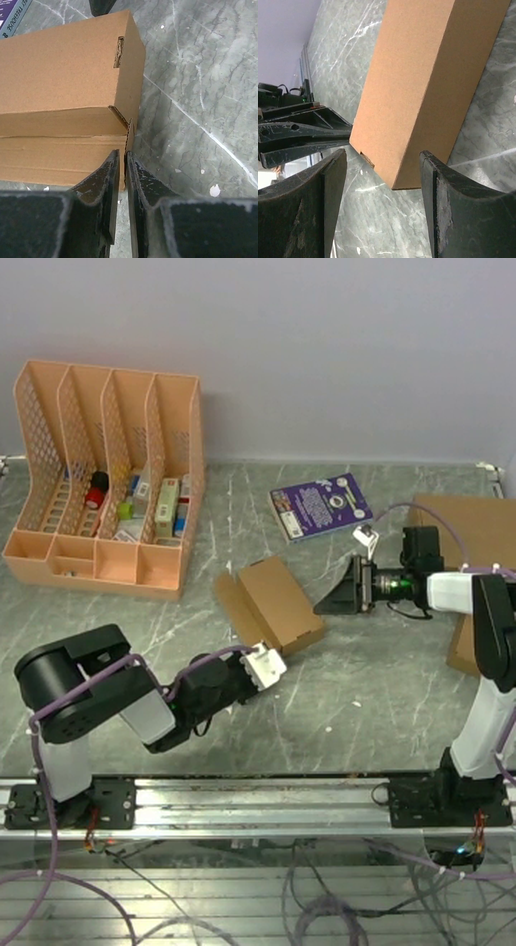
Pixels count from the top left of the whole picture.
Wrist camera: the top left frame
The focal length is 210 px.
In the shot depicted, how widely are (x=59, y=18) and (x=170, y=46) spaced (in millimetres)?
179

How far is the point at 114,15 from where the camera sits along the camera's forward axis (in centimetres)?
17.1

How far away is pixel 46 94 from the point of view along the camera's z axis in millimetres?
156

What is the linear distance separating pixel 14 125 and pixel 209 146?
16.2 centimetres

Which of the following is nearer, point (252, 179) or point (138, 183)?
point (138, 183)

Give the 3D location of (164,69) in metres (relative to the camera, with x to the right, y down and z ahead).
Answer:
(0.034, -0.057, 0.200)

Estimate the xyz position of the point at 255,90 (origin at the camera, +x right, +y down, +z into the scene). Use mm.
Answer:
(99, -30, 165)

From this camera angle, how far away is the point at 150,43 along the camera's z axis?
219mm

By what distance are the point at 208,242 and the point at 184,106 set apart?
0.516 feet

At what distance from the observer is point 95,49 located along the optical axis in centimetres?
15.9

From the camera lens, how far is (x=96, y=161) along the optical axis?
16.7 centimetres

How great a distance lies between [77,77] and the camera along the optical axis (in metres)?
0.153

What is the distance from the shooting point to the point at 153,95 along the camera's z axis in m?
0.192

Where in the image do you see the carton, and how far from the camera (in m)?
(50, 75), 0.164 m

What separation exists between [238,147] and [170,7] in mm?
169

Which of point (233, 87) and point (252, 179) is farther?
point (233, 87)

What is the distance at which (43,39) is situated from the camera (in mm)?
185

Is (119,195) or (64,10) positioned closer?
(119,195)
